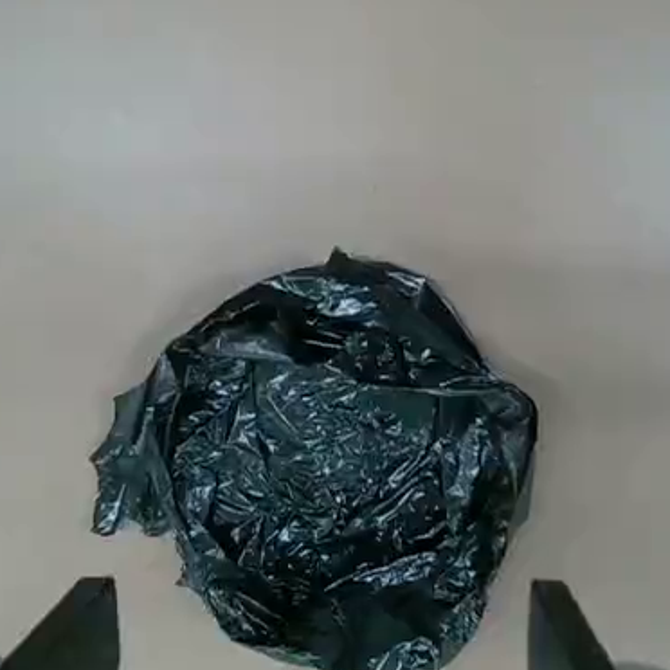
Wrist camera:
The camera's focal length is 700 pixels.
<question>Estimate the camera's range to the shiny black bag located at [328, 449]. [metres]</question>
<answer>Somewhere near 0.624 m.</answer>
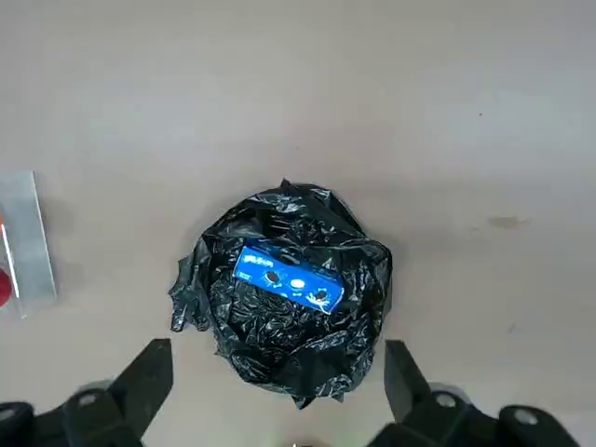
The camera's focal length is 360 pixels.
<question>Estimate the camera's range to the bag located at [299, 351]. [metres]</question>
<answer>Somewhere near 0.646 m.</answer>
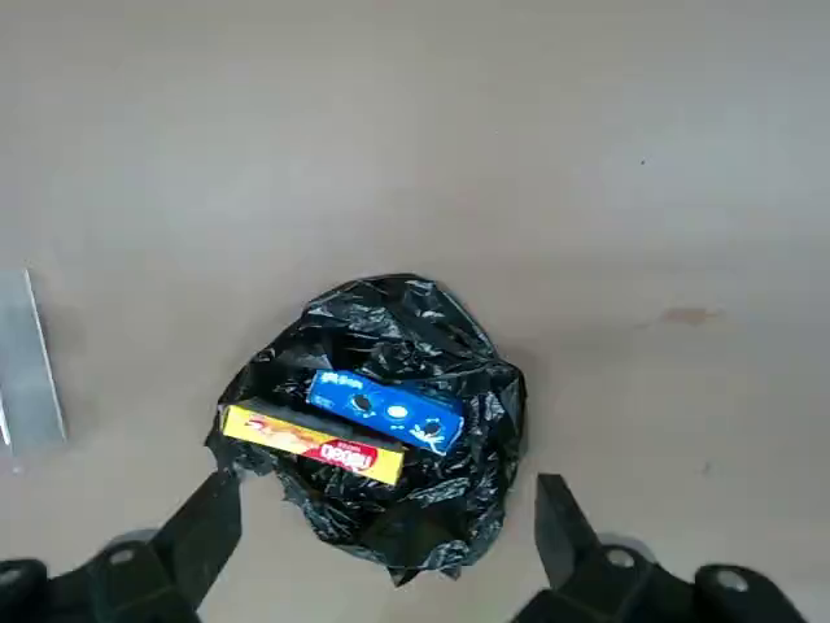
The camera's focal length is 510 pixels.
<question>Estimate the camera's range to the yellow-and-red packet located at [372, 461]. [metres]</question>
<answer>Somewhere near 0.556 m.</answer>
